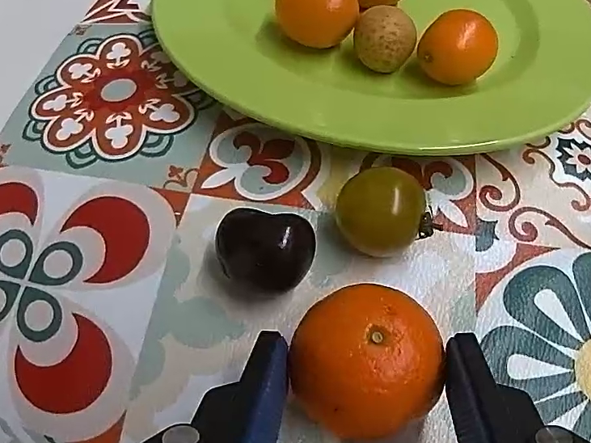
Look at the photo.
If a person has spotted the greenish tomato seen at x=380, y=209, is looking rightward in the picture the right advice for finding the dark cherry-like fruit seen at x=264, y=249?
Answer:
no
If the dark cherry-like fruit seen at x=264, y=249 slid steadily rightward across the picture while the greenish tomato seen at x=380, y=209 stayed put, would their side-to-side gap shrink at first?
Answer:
yes
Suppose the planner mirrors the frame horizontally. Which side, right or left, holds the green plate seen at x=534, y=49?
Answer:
left
